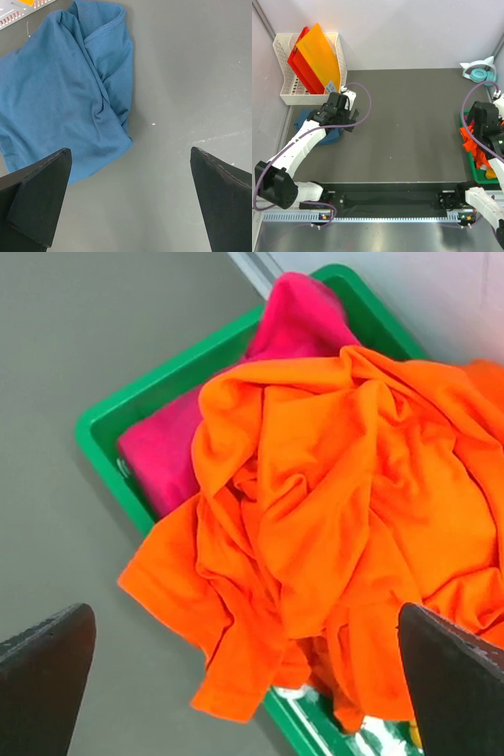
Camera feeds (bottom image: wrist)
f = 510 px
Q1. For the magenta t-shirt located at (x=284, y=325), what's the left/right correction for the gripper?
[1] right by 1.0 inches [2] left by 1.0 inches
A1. [1]

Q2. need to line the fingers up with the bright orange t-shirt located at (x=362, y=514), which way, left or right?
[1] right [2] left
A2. [1]

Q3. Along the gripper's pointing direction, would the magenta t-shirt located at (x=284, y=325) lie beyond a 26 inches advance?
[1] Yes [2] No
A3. [2]

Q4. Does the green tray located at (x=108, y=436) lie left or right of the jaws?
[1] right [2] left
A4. [2]

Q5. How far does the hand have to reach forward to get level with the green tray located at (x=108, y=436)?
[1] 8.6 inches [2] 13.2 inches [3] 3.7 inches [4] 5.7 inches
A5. [1]

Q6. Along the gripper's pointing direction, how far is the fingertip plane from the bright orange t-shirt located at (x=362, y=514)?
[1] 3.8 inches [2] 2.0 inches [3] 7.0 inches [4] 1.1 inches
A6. [1]

